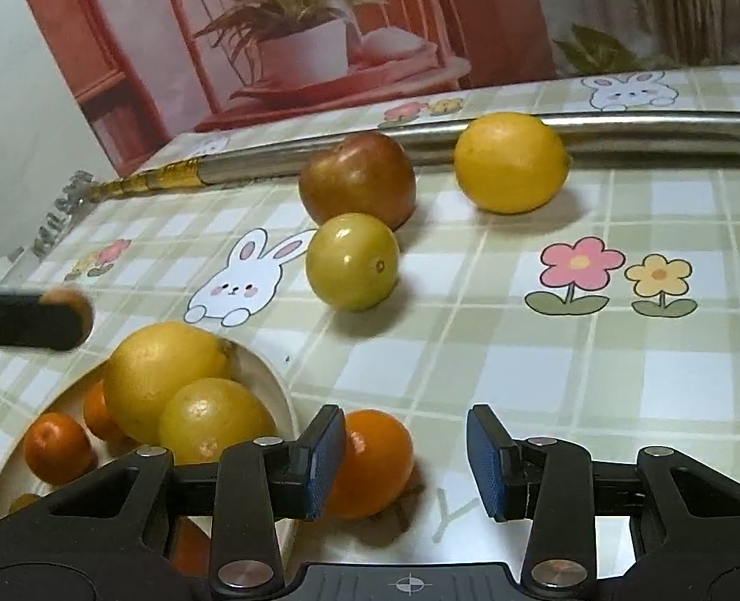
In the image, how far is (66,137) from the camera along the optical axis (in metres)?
1.231

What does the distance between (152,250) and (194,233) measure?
0.046 meters

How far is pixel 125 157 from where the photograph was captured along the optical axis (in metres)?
0.941

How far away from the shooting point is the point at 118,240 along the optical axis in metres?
0.486

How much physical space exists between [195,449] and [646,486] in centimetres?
15.4

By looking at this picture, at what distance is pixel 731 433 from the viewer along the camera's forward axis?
0.150 metres

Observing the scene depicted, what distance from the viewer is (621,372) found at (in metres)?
0.188

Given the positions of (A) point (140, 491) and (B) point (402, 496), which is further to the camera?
(B) point (402, 496)

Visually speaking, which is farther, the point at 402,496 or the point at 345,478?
the point at 402,496

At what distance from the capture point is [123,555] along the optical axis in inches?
2.20

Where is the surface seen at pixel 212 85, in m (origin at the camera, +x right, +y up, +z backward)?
(-0.257, 0.342, -0.783)

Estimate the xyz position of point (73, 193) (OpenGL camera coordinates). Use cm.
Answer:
(-41.6, 14.6, -65.5)

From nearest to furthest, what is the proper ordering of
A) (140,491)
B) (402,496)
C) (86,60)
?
(140,491), (402,496), (86,60)

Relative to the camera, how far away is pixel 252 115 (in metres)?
0.802

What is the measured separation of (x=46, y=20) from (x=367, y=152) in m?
0.876

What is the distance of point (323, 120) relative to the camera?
527 mm

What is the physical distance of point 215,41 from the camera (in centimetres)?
72.0

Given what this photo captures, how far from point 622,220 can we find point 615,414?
0.390 ft

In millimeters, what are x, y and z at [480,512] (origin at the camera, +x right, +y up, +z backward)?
(37, -73, -170)

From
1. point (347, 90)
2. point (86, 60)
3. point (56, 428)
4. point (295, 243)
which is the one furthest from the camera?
point (86, 60)

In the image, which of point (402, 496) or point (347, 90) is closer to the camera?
point (402, 496)

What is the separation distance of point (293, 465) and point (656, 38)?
64.5 centimetres

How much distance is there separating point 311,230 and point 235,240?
0.216ft
